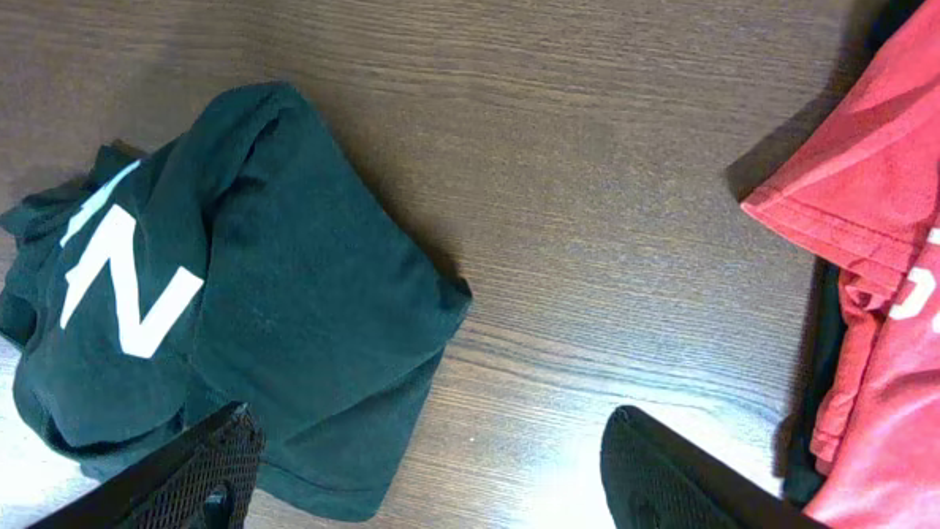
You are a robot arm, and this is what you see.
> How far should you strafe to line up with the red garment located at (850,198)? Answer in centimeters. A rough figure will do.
23 right
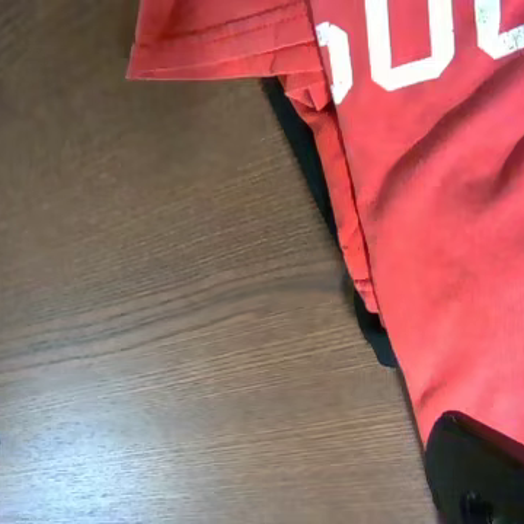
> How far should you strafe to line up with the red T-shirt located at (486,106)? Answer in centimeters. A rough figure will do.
10 right
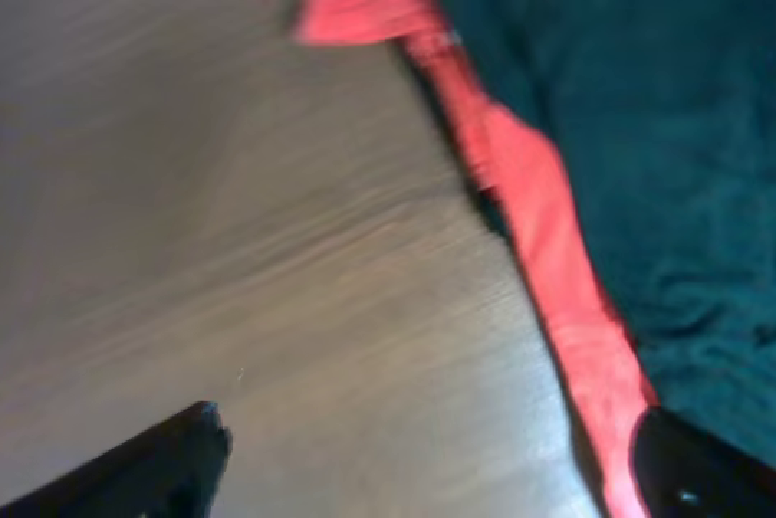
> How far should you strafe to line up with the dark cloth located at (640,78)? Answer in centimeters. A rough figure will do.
13 right
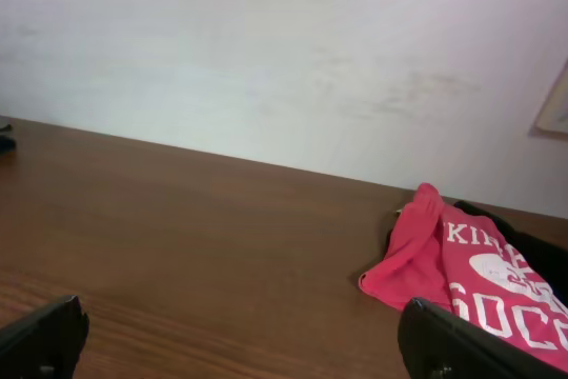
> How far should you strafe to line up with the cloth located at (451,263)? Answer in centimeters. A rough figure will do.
22 right
